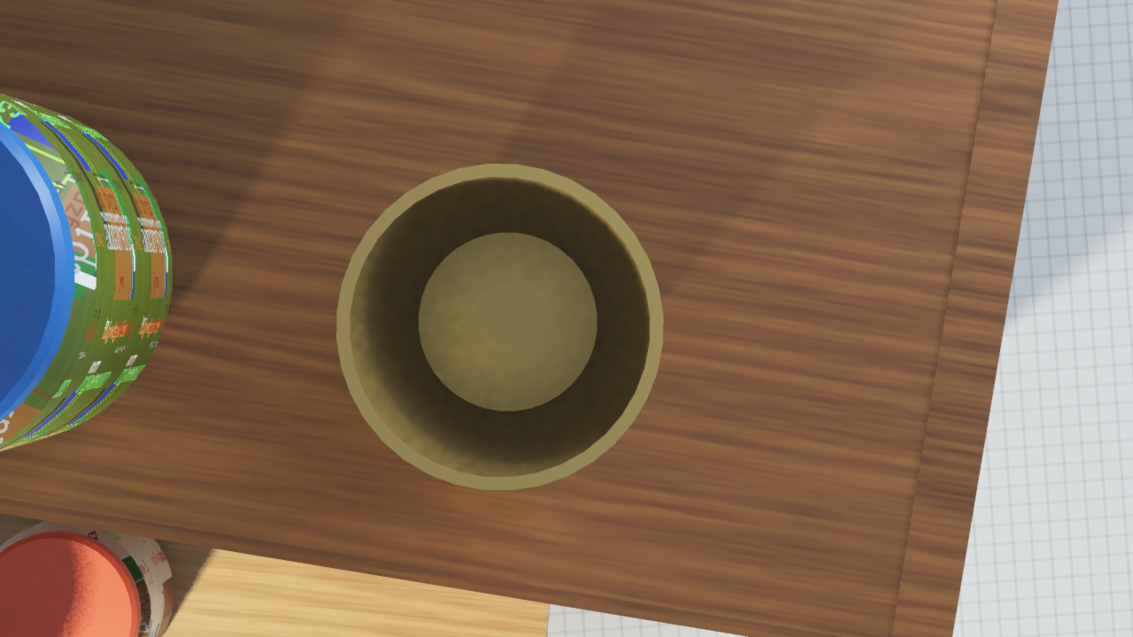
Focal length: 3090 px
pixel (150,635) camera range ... 128.6 centimeters
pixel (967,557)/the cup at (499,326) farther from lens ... pixel (967,557)
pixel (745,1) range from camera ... 78.9 centimeters
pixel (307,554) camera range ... 79.0 centimeters
